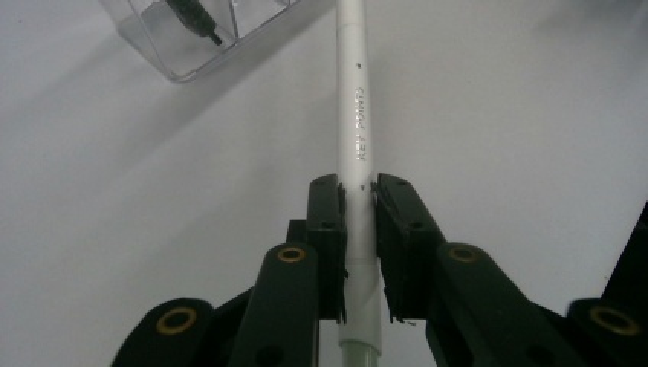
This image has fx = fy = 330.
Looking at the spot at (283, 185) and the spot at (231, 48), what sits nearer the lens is the spot at (283, 185).
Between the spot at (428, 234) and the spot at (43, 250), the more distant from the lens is the spot at (43, 250).
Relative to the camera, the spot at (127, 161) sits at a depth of 16.0 cm.
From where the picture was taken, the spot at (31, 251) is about 14.1 cm away.
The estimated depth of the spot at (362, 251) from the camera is 8.9 cm.
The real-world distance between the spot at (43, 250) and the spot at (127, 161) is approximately 5.0 cm.
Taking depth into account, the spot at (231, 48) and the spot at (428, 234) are 16.7 cm apart.
